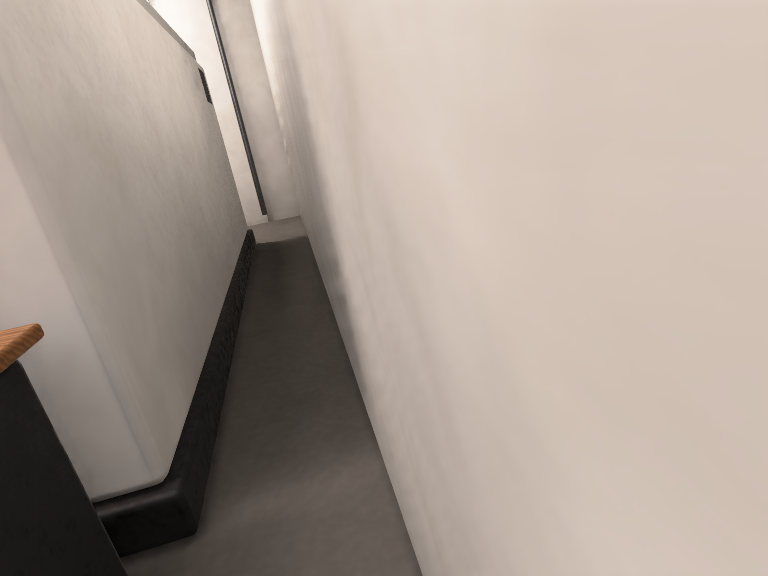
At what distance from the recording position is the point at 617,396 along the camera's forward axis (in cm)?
21.2

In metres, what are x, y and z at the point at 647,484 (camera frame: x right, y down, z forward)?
(0.119, 0.089, 0.206)

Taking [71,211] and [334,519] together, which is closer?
[71,211]

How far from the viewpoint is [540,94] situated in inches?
8.47

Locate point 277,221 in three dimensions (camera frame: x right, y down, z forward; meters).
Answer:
(-1.926, -1.202, 8.209)

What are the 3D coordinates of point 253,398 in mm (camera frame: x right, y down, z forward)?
(-745, 631, 2591)

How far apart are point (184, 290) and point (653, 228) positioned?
2.63m

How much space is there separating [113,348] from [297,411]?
1.08 m

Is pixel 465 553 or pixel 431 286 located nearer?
pixel 431 286

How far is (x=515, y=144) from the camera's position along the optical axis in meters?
0.25

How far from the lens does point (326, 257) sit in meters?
2.63

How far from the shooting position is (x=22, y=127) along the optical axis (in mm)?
1282

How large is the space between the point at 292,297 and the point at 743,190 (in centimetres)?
410.6

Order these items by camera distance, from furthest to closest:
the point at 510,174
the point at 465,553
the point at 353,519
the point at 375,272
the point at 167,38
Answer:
the point at 167,38 > the point at 353,519 > the point at 375,272 > the point at 465,553 > the point at 510,174

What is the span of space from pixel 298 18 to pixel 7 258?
109.0 cm

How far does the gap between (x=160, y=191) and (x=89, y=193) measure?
37.03 inches

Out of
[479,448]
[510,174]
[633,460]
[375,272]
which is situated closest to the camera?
[633,460]

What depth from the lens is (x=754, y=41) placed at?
0.12 m

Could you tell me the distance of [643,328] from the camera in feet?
0.60

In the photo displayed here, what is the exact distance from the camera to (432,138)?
1.238 feet

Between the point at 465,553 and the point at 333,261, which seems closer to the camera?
the point at 465,553

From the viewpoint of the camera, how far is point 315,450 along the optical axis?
207.1cm

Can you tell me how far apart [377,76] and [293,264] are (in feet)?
15.79
